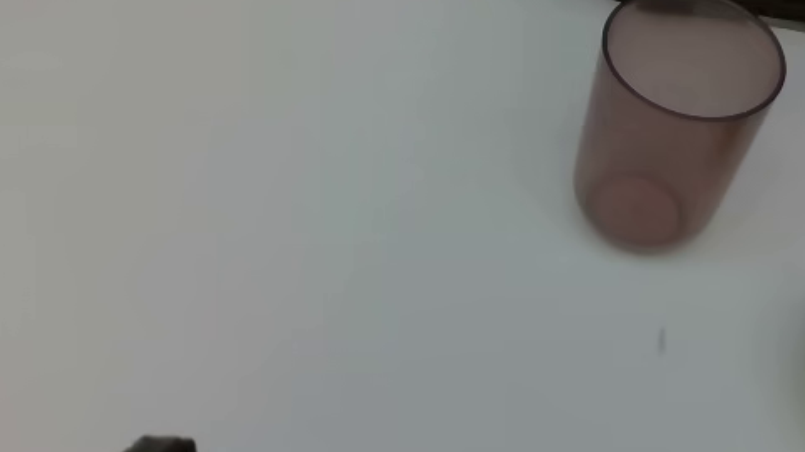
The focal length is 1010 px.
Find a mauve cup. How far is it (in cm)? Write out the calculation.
Pixel: (690, 76)
Edges: (594, 80), (740, 159)
Apparent size = √((740 - 594)² + (159 - 80)²) = 166 px
Actual size ≈ 6.3 cm
Depth = focal length × actual size / apparent size = 1010 × 6.3 / 166 = 38.3 cm
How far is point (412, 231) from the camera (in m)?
0.430
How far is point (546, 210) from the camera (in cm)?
44.4
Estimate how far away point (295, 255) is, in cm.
41.7
